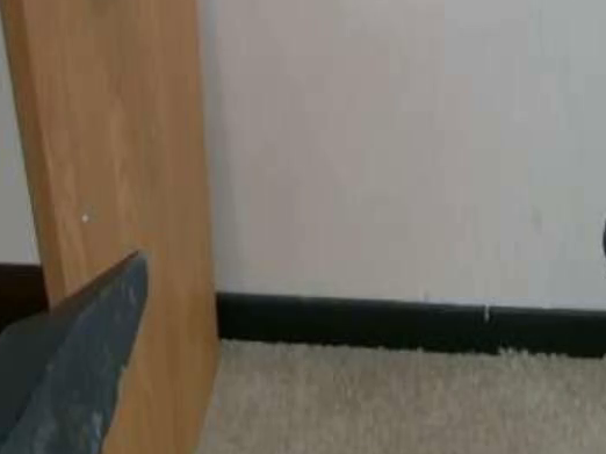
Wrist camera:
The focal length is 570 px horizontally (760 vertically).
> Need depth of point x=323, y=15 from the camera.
around 0.644 metres
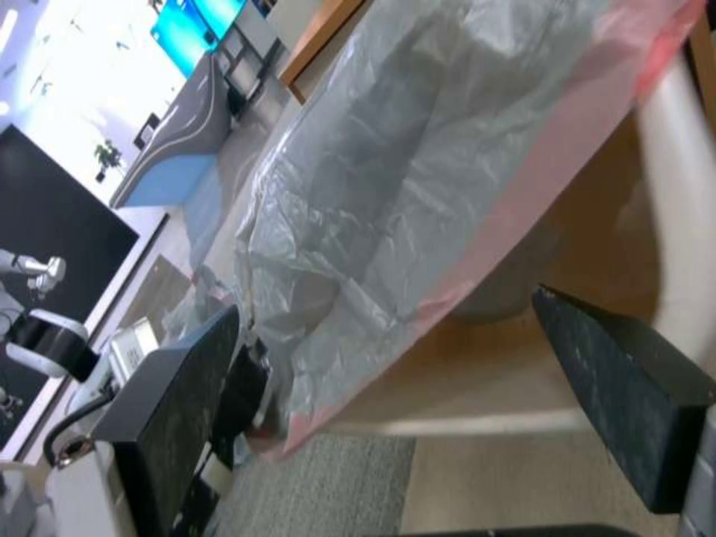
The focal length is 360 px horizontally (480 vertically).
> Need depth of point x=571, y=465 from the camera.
around 0.440 metres
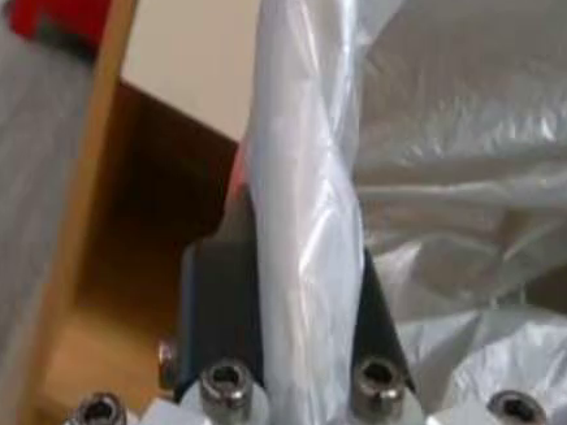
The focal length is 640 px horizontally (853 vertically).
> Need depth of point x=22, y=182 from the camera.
around 0.673 metres
